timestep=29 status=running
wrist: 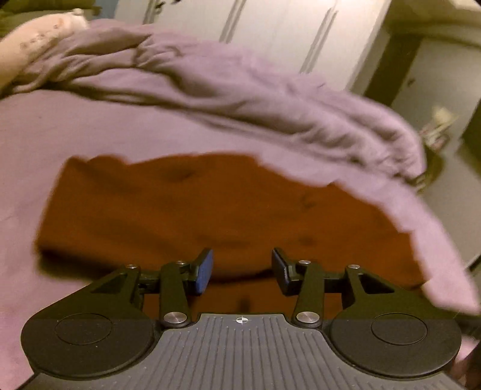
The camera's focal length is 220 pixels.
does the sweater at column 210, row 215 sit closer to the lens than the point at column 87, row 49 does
Yes

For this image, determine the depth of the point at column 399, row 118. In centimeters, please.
68.5

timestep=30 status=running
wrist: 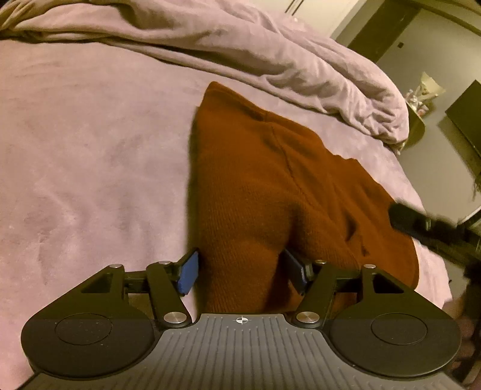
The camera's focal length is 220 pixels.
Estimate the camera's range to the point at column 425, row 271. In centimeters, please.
33.0

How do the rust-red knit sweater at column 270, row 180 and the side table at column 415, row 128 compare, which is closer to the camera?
rust-red knit sweater

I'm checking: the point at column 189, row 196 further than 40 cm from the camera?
No

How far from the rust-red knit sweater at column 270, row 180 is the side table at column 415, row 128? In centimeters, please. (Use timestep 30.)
233.6

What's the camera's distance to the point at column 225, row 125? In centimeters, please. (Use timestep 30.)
21.8

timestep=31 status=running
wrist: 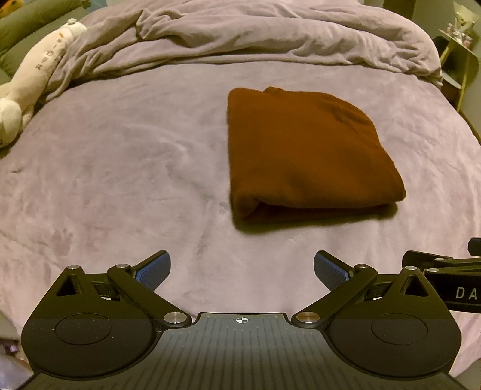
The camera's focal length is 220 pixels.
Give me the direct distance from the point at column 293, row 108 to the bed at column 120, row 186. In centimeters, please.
29.6

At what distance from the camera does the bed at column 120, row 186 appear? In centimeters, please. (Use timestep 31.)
30.5

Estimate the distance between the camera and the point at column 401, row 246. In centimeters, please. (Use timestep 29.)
33.1

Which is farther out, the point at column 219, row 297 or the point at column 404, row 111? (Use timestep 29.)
point at column 404, row 111

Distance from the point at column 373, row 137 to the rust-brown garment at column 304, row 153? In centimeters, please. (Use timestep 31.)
12.9

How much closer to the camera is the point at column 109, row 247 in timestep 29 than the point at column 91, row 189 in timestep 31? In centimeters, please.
12.9

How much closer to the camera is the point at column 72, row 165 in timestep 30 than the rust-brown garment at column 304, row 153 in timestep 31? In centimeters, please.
9.3

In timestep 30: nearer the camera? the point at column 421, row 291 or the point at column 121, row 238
point at column 121, row 238

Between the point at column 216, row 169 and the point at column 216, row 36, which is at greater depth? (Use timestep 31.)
point at column 216, row 36

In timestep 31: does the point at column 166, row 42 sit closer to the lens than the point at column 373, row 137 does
No

